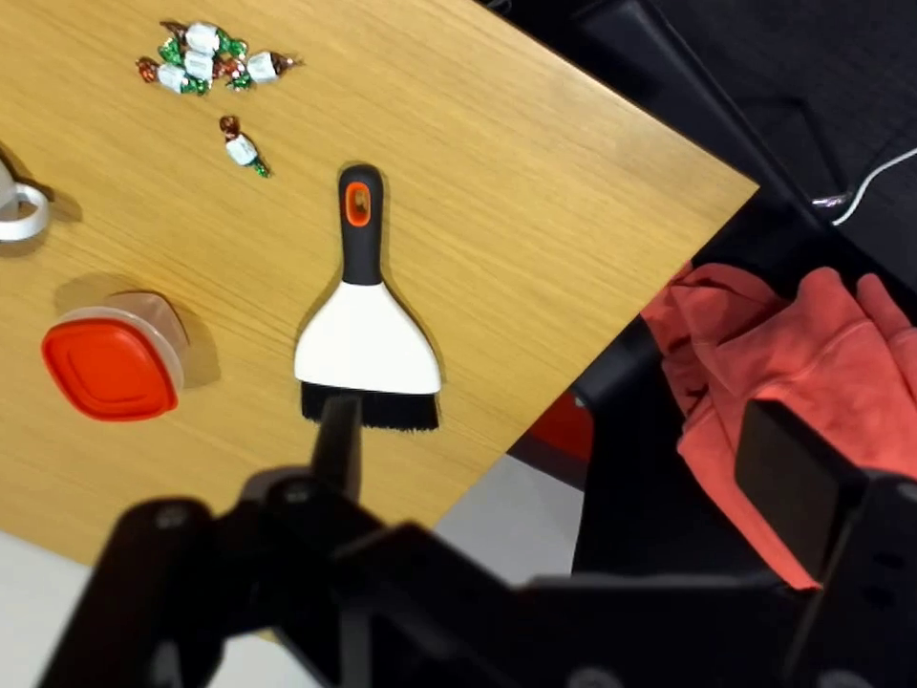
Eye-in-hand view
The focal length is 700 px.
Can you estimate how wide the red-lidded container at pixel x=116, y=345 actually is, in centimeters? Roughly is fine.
13 cm.

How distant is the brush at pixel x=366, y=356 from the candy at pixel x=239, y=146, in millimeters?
231 mm.

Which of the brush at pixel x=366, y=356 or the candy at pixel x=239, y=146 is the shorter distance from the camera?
The candy.

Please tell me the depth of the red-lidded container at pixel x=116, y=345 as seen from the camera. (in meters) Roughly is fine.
0.64 m.

